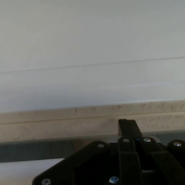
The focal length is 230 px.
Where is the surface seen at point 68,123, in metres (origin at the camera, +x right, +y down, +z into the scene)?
(-0.024, 0.031, 0.230)

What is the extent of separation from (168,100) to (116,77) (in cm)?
5.4

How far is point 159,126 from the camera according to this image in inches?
9.48

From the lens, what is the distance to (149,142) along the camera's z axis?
13.7 centimetres

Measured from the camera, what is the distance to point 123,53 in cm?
25.9

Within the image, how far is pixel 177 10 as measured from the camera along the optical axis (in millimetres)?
311

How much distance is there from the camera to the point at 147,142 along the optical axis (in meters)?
0.136

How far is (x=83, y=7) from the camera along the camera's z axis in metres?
0.329

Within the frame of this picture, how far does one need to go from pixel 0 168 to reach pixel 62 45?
148 millimetres

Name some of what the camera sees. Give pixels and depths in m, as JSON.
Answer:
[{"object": "white handle bar", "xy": [0, 171], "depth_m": 0.198}]

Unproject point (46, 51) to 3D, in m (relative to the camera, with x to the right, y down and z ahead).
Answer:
(-0.053, -0.047, 0.267)

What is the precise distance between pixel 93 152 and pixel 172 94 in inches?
4.81

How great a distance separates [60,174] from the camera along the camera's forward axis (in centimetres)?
10.8

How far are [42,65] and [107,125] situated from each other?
0.095m

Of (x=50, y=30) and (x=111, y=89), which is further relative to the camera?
(x=50, y=30)

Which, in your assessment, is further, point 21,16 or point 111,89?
point 21,16

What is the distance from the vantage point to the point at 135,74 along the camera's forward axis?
0.777 feet

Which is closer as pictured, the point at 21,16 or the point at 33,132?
the point at 33,132
